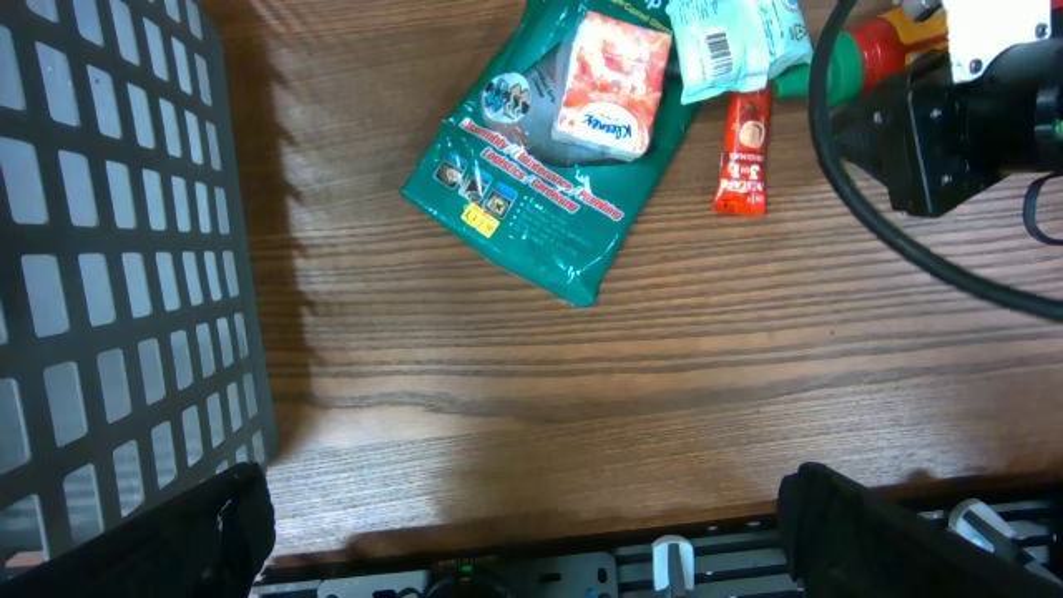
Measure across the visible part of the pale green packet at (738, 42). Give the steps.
Real size ≈ 7.4 cm
Opposite edges: (678, 52), (806, 31)
Apparent size = √((806 − 678)² + (52 − 31)²) = 130 px
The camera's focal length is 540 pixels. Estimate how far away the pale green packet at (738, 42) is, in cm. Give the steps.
Distance = focal length × real size / apparent size = 540 × 7.4 / 130 = 30.7 cm
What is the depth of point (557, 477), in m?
0.376
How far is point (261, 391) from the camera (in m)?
0.339
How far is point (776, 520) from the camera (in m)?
0.376
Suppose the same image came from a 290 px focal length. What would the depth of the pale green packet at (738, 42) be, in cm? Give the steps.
Distance = focal length × real size / apparent size = 290 × 7.4 / 130 = 16.5 cm
